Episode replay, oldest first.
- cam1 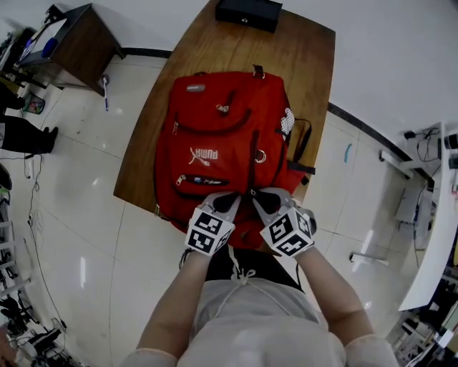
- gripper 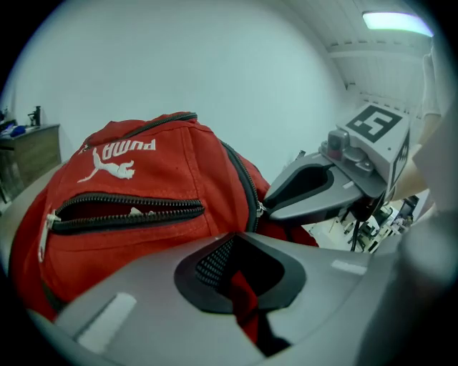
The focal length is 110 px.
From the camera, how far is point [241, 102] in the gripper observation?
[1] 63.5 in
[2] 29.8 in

2

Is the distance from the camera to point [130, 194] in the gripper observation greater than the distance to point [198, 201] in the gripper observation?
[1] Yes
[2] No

2

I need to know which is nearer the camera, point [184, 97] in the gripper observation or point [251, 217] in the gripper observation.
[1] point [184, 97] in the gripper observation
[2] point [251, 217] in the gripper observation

2

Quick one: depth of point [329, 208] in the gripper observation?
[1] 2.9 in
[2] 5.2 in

1

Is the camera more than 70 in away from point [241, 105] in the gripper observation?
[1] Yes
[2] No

2

